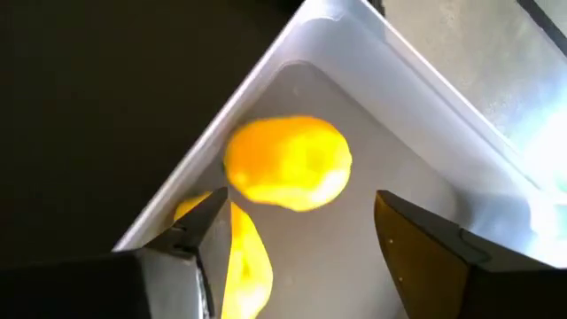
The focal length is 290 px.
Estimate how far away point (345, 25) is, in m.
0.130
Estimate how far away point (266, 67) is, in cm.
17.1
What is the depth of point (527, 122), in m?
0.229
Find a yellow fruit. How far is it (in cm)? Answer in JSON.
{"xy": [288, 159], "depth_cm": 13.5}
